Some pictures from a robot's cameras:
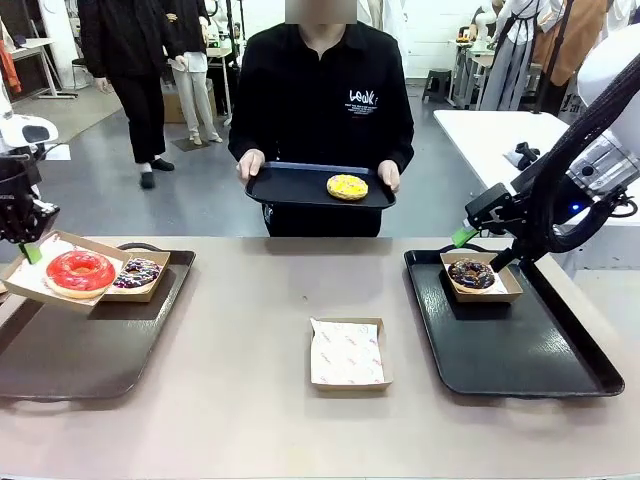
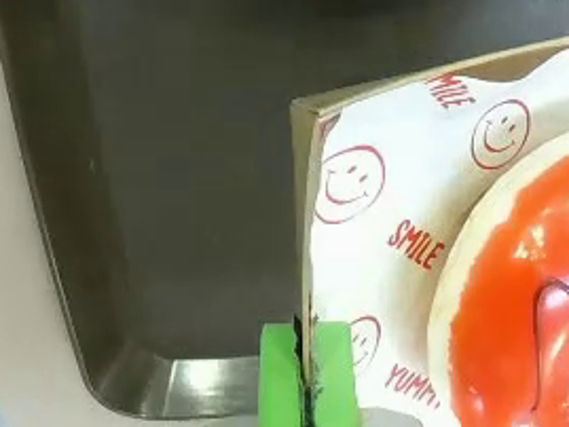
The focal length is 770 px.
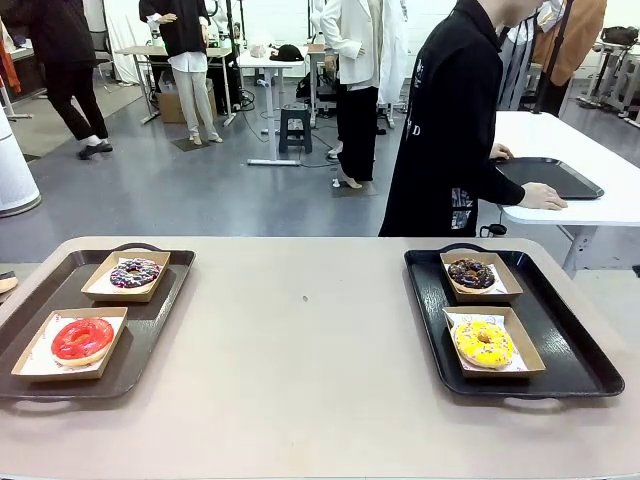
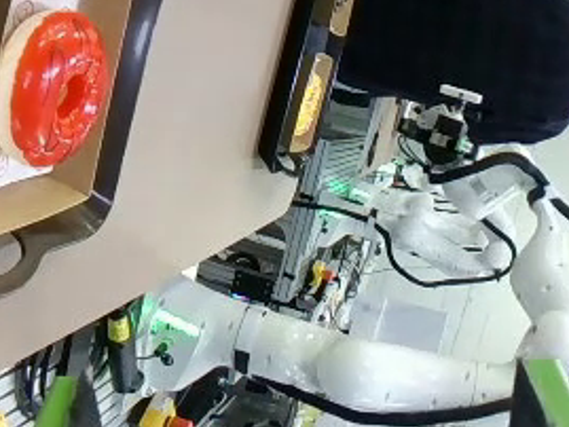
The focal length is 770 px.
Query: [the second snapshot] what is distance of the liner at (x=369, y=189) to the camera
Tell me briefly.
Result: Depth: 156 mm.
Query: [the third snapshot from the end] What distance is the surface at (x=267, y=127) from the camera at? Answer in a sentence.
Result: Its depth is about 315 mm.
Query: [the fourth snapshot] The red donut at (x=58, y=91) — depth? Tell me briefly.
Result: Close to 414 mm.
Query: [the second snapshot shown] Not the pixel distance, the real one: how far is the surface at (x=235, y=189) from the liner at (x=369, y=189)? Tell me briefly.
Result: approx 177 mm
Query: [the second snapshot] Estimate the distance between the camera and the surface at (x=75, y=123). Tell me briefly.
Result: 311 mm.
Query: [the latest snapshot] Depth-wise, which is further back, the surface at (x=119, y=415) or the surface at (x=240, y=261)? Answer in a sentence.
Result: I'd go with the surface at (x=240, y=261).
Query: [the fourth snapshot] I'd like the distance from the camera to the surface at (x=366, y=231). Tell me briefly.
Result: Maybe 3080 mm.
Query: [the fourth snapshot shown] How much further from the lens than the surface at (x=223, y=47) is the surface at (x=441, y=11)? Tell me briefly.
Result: 680 mm more distance.
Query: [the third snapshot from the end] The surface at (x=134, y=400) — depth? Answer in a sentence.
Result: The surface at (x=134, y=400) sits about 363 mm away.
